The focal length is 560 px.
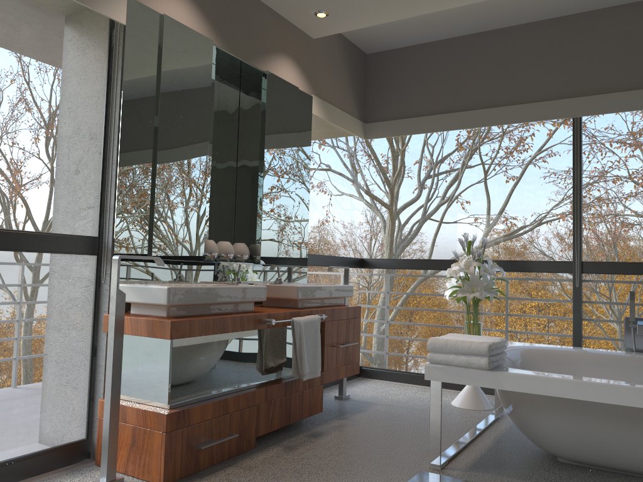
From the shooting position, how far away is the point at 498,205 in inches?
255

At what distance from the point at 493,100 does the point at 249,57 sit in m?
2.09

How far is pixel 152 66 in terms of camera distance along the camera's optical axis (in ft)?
9.73

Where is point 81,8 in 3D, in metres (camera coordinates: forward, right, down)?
(7.07, -3.04, -2.88)

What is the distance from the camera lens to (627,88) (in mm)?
4092

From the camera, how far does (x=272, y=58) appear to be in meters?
3.93

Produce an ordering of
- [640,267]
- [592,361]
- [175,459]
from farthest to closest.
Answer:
[640,267] > [592,361] > [175,459]

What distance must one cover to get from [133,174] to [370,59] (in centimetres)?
306

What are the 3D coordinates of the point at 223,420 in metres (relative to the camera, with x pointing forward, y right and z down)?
(2.73, -0.48, 0.91)

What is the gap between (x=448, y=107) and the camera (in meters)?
4.78

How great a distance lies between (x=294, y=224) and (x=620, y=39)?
9.14 ft

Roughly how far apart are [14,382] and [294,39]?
5.44 metres

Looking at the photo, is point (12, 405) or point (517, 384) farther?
point (12, 405)

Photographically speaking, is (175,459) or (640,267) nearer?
(175,459)

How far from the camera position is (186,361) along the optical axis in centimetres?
258

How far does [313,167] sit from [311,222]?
67 cm

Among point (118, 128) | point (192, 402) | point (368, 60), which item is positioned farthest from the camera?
point (368, 60)

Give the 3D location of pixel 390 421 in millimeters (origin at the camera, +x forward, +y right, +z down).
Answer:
(3569, 445, 1193)

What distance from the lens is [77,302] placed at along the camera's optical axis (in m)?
6.03

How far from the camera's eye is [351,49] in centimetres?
496

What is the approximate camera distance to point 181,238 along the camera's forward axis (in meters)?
3.11

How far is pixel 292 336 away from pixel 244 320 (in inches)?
15.2

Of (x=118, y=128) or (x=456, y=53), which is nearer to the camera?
(x=118, y=128)
